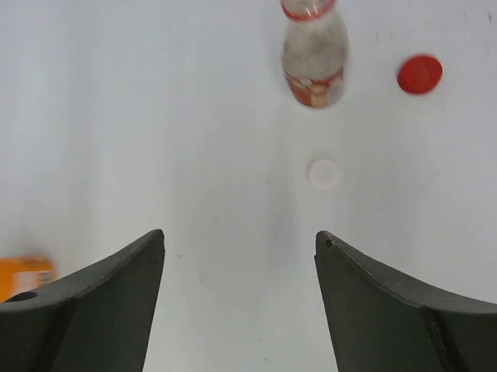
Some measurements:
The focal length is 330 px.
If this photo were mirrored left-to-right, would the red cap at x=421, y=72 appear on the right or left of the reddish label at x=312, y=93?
Left
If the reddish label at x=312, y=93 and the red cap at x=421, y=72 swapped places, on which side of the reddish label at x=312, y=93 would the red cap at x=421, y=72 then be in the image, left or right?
Left
